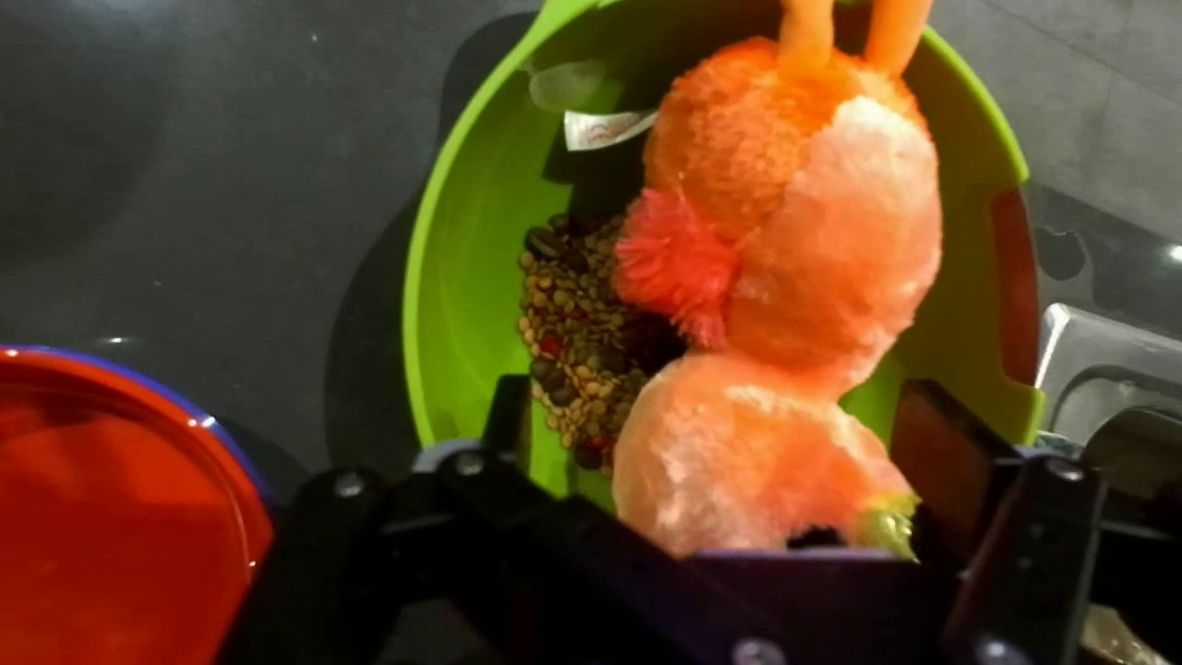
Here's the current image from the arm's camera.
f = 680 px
Would the horizontal pixel coordinate of the centre be smaller than that of the plush toy?
Yes.

With x increasing toward the image's left edge, which of the plush toy or the white tag near <597, 132> has the smaller x?
The plush toy.

